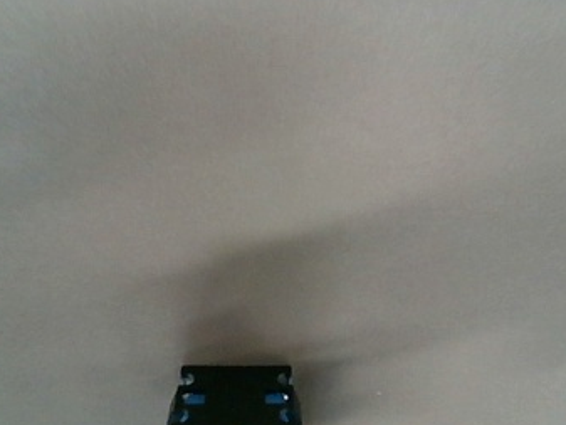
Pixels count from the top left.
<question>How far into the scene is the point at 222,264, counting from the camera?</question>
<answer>roughly 0.175 meters</answer>
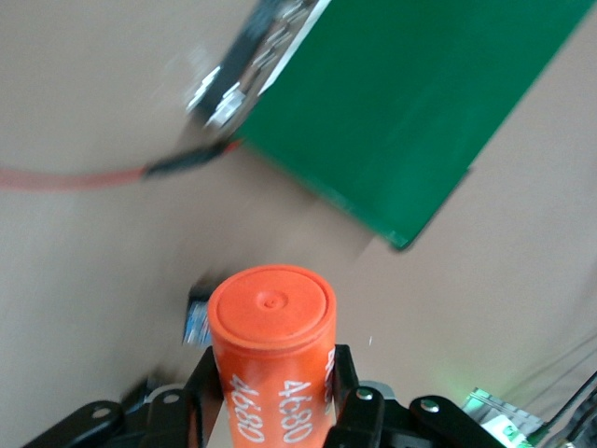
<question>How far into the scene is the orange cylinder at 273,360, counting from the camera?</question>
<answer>roughly 0.112 meters</answer>
